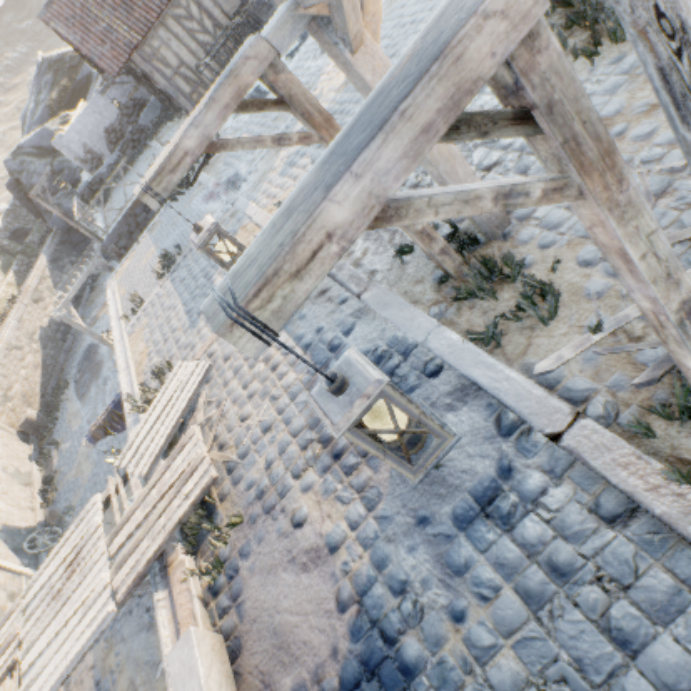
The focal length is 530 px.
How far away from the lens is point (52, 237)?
3140 cm

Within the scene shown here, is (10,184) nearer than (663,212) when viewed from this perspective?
No

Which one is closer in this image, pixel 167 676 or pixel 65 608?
pixel 167 676

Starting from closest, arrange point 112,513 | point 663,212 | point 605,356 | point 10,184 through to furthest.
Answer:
point 605,356
point 663,212
point 112,513
point 10,184

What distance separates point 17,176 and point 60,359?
14.4m

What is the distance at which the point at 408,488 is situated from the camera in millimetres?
4727

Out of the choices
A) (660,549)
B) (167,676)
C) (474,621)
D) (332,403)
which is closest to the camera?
(332,403)

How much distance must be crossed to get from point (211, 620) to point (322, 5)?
569 cm

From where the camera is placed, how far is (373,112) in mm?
1834

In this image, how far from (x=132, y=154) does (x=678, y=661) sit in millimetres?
27053

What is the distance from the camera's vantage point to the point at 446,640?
3854 mm

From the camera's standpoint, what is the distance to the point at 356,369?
208 centimetres

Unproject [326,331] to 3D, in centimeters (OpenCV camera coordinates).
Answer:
(-28, -18, 675)

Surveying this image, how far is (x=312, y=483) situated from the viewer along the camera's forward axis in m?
5.49

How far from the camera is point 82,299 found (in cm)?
3061

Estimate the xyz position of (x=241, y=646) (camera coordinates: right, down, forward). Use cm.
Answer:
(-101, 286, 496)

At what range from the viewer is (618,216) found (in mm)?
2421

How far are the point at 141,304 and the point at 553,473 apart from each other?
10671 millimetres

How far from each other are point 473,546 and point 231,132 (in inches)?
544

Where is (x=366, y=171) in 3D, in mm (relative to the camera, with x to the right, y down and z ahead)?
(57, -570, 1773)

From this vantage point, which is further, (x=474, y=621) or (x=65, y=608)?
(x=65, y=608)

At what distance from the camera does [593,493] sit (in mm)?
3789

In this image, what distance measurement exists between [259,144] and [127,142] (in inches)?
935
